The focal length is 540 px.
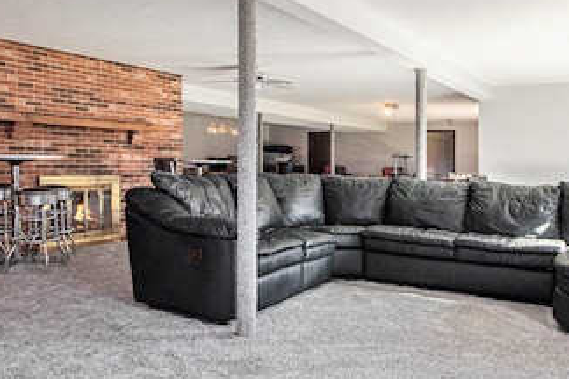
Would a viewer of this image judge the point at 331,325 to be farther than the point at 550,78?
No

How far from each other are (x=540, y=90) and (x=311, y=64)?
4.27 meters

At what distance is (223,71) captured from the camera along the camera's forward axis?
776cm

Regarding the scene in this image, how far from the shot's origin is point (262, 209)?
485 centimetres

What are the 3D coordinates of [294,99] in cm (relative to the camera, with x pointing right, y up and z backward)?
(21, 180, -1068)

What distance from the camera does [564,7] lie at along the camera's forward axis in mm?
4456

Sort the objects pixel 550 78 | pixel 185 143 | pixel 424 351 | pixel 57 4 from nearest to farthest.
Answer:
1. pixel 424 351
2. pixel 57 4
3. pixel 550 78
4. pixel 185 143

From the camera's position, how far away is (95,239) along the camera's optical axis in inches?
275

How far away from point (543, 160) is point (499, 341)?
6.47m

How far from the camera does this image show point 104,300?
4200 mm

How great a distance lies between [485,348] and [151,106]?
19.8ft

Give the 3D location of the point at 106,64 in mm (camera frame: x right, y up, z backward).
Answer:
(-2326, 1654, -7200)

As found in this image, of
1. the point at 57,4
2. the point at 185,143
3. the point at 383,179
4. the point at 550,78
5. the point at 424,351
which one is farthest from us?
the point at 185,143

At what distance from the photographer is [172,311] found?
12.9 feet

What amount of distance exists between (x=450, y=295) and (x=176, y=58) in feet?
15.1

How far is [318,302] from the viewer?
4.13 m

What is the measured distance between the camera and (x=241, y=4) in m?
3.44

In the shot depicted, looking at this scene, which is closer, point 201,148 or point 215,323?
point 215,323

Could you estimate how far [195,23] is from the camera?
206 inches

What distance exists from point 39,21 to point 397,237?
398cm

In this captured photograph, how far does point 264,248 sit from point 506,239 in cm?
203

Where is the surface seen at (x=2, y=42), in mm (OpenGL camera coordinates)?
(-3090, 1619, -6098)

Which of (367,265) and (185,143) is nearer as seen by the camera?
(367,265)
